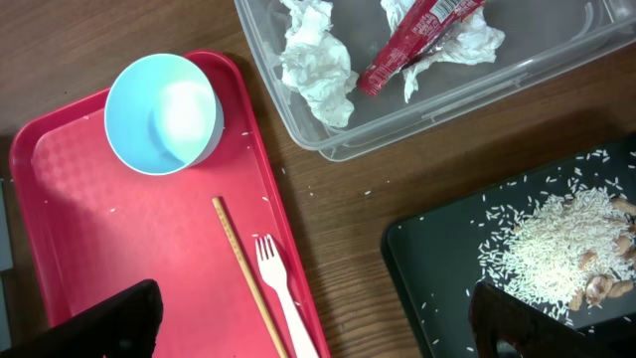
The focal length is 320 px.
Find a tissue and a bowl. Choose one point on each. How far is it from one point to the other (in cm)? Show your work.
Tissue: at (319, 76), depth ≈ 29.3 cm
Bowl: at (164, 110), depth ≈ 35.8 cm
Offset across the image ≈ 17.3 cm
Depth offset = 35.8 − 29.3 = 6.5 cm
Distance = √(offset across the image² + depth offset²) = √(17.3² + 6.5²) = 18.5 cm
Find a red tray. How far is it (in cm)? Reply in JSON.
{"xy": [124, 228], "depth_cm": 36.4}
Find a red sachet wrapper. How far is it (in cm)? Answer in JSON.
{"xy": [431, 15], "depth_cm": 29.1}
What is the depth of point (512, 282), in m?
0.30
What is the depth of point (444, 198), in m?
0.32
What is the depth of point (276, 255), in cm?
33.0
